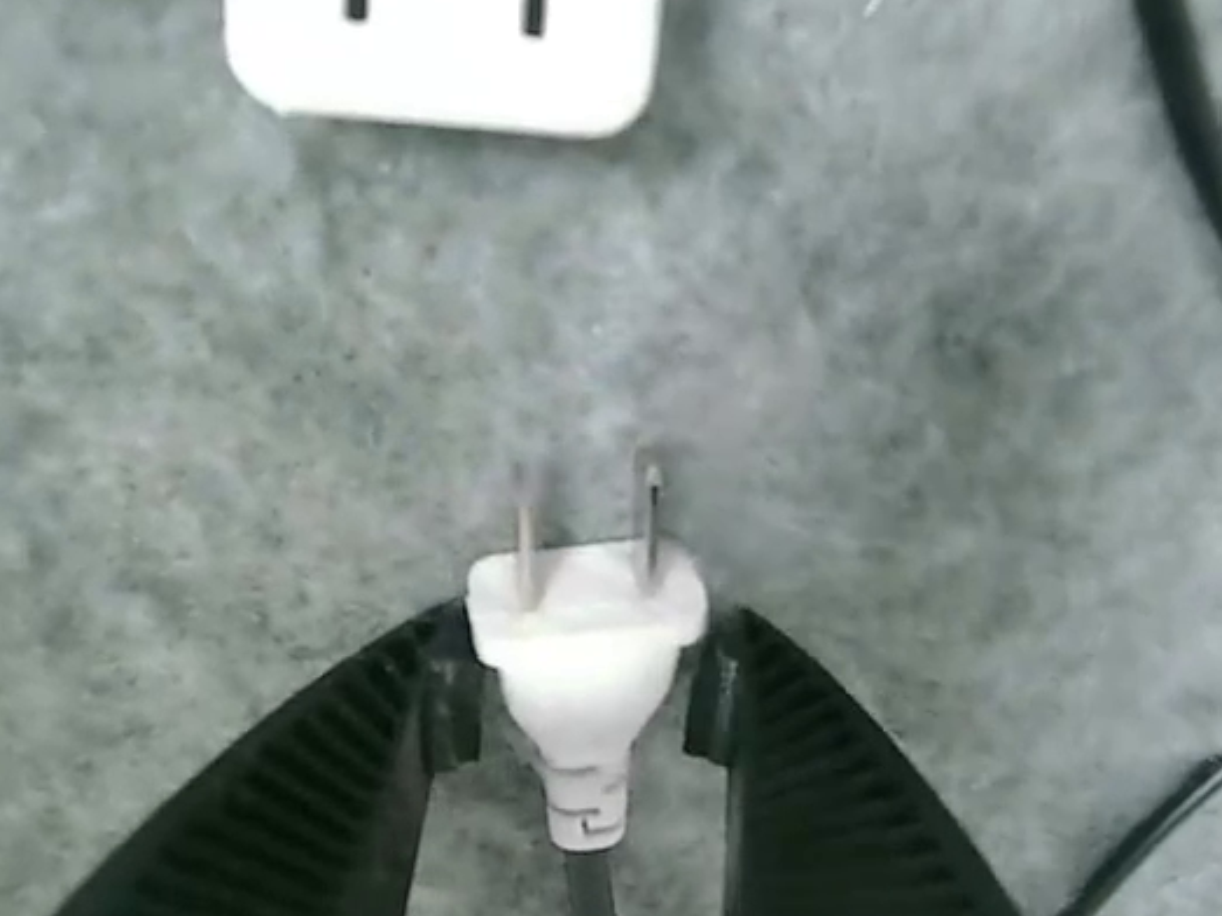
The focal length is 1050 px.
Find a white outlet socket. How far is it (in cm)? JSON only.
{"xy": [447, 15], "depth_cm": 7.3}
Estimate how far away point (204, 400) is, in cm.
10.5
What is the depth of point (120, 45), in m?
0.091
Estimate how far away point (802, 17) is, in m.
0.096
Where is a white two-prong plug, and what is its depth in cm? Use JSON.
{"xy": [587, 622], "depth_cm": 10.8}
